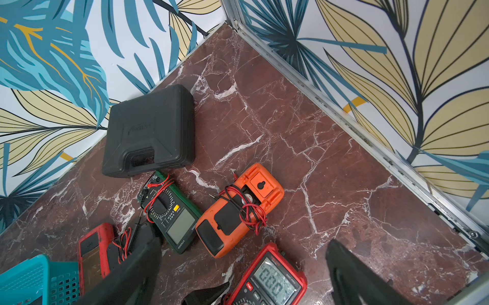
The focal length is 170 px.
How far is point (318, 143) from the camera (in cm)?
34.8
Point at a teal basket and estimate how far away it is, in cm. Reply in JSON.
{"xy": [60, 290], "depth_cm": 35.9}
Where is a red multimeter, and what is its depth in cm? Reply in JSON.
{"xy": [272, 284], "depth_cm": 26.6}
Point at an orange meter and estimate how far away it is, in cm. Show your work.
Position in the image: (248, 199)
Edge pixels: (203, 243), (276, 180)
Size in pixels = √((276 - 203)² + (243 - 180)²) = 96 px
Actual size ≈ 17.2 cm
Distance from the camera = focal length · actual size / size in pixels = 170 · 17.2 / 96 = 30.5 cm
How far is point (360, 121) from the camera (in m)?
0.373
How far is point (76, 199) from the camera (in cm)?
51.7
